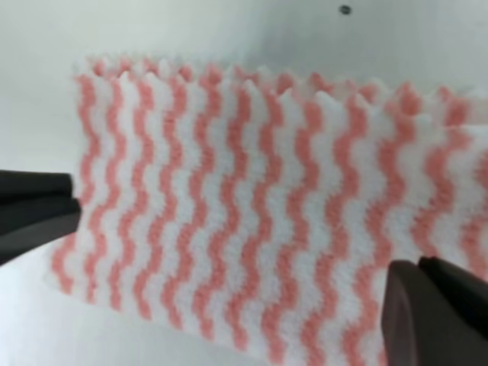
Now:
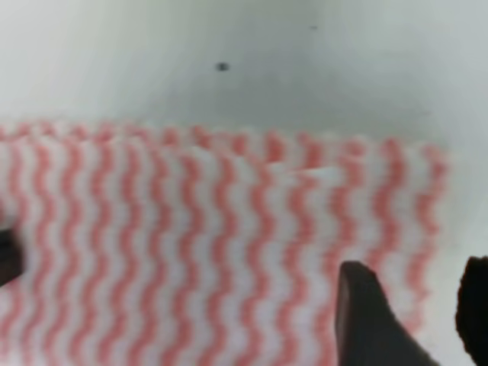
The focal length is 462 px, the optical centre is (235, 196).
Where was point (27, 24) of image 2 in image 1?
out of view
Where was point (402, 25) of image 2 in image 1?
out of view
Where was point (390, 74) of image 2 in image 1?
out of view
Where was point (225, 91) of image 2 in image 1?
[347, 38]
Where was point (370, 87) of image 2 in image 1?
out of view
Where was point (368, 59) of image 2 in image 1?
out of view
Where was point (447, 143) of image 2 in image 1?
out of view
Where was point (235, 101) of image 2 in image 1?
[358, 49]
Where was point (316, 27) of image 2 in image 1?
out of view
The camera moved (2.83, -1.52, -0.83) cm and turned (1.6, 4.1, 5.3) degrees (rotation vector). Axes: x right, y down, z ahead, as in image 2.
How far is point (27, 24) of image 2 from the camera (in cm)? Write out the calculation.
Match in image 1: out of view, so can't triangulate
Depth by eye ≈ 21.4 cm
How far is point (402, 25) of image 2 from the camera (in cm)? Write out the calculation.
Match in image 1: out of view, so can't triangulate
Depth by eye ≈ 16.8 cm
